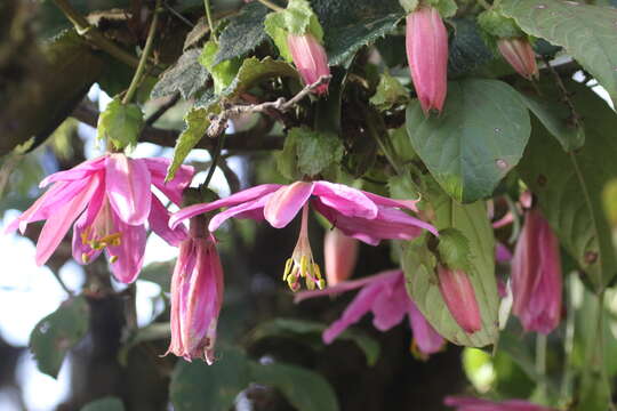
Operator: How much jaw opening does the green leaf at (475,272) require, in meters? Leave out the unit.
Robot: 0.037
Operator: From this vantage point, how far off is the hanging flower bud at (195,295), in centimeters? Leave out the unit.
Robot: 52.0
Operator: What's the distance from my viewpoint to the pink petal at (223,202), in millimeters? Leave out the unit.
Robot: 516
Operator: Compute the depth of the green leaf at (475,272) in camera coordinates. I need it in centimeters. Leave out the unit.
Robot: 56.1
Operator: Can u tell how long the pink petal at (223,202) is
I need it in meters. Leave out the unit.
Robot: 0.043
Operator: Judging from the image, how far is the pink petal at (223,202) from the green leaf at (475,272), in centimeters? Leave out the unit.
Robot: 11.3
